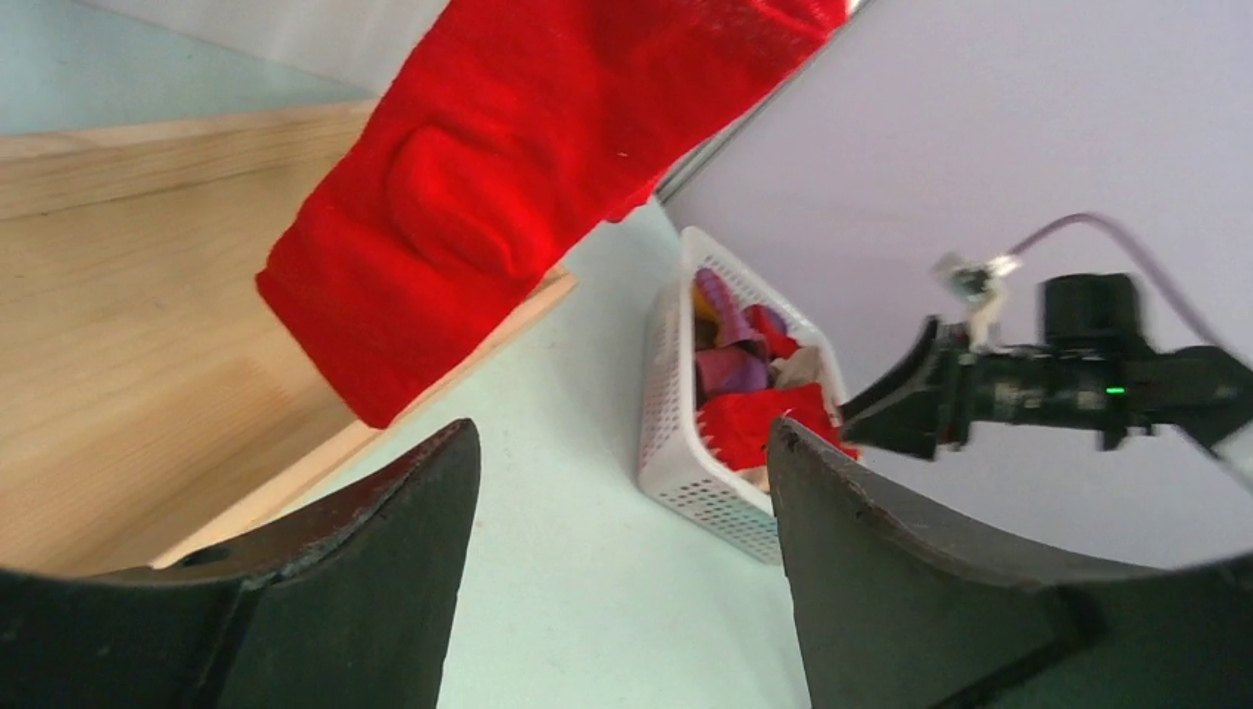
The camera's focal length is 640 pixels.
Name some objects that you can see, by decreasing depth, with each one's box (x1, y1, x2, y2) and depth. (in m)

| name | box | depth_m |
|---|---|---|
| beige cloth | [771, 347, 823, 388] | 0.642 |
| purple cloth | [694, 346, 770, 399] | 0.591 |
| purple cloth | [694, 267, 762, 347] | 0.582 |
| white plastic basket | [638, 227, 847, 564] | 0.523 |
| wooden box | [0, 103, 386, 575] | 0.339 |

